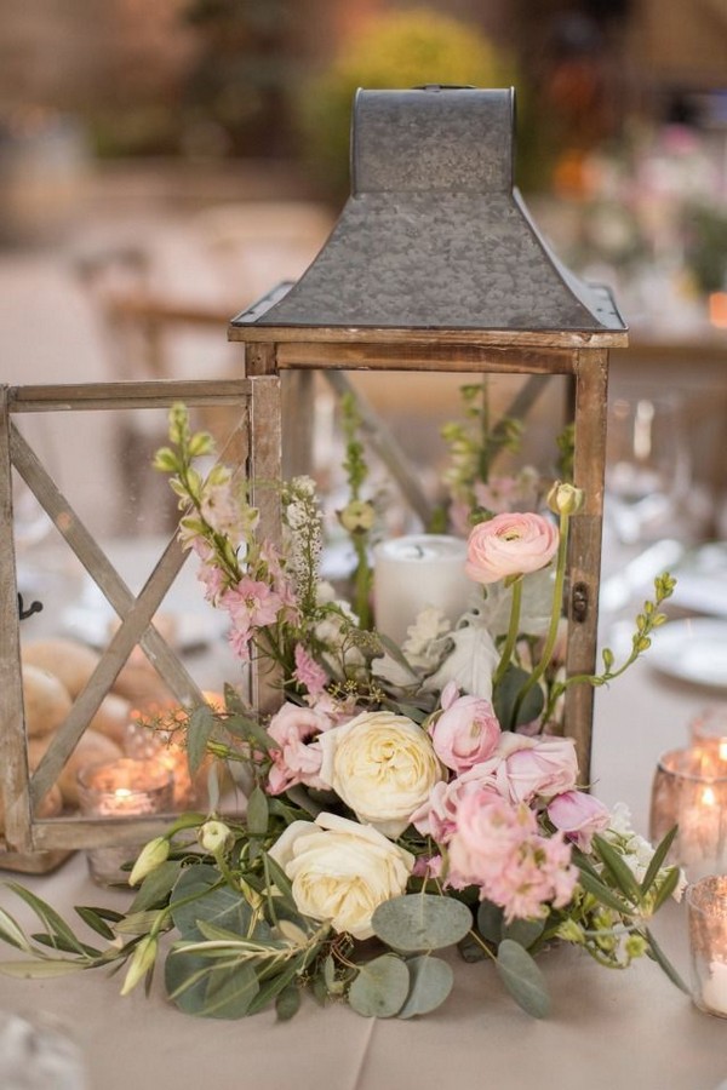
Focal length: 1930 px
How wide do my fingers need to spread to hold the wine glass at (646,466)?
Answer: 7.7 cm.
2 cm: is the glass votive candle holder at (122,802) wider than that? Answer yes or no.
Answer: Yes.
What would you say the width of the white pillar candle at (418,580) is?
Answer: 7.1 cm.
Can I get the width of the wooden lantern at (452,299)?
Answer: 19.1 cm.
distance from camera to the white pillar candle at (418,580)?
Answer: 121.0 cm.
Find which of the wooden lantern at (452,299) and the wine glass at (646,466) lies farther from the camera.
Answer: The wine glass.
